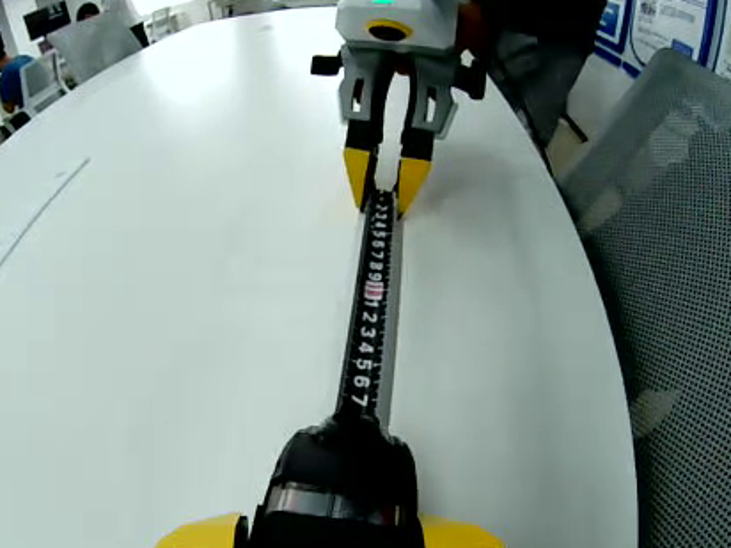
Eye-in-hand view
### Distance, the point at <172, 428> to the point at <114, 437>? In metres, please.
0.041 m

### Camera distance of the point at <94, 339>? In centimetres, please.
21.2 cm

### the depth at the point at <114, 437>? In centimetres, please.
16.7 cm

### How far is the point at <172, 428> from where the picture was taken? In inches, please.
6.9 in

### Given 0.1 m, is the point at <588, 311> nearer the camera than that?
no

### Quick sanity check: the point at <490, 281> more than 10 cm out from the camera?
yes

